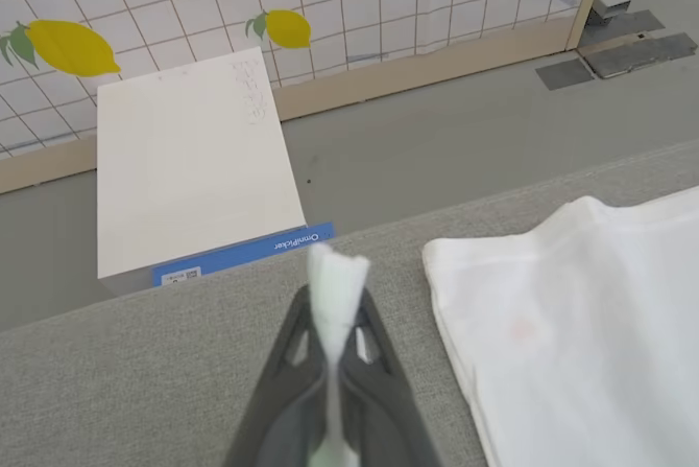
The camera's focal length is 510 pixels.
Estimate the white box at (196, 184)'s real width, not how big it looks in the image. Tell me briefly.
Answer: Width-wise, the white box at (196, 184) comes in at 22.1 centimeters.
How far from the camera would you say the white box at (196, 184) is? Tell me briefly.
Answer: From the lens, the white box at (196, 184) is about 56.9 centimeters away.
